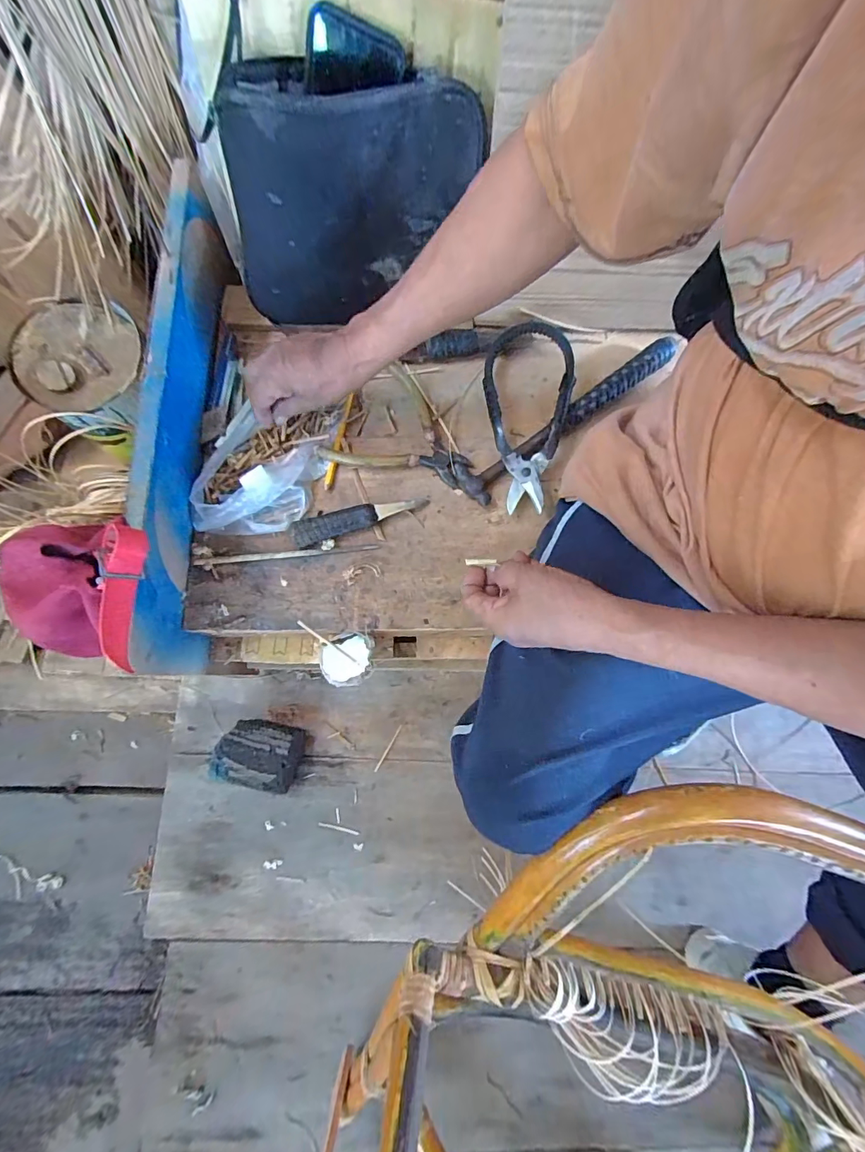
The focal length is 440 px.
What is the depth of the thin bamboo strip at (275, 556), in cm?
45.0
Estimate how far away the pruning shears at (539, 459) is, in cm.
48.8
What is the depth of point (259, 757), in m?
0.634
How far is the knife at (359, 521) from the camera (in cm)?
46.0
